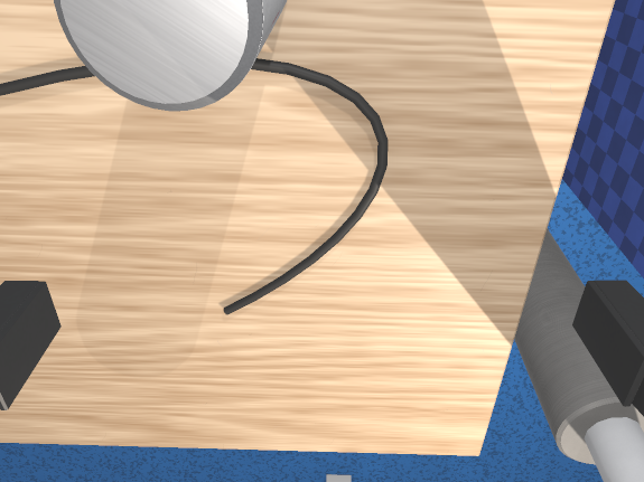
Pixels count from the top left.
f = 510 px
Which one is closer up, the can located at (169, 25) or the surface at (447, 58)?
The can located at (169, 25)

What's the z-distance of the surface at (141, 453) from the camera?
178.4 centimeters

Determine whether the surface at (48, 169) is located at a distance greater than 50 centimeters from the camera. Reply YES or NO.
NO

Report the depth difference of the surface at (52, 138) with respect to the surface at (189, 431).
-15.7 centimeters

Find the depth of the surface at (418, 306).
38.0 centimeters

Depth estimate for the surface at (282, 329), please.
39.7 centimeters

